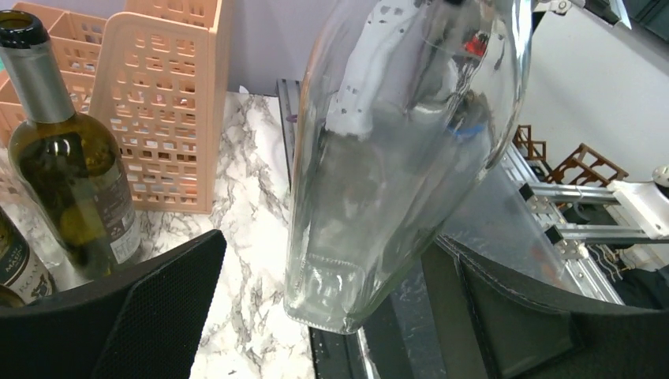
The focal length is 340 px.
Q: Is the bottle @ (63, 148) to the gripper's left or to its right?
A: left
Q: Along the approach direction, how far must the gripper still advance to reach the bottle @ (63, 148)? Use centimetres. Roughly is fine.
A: 12 centimetres
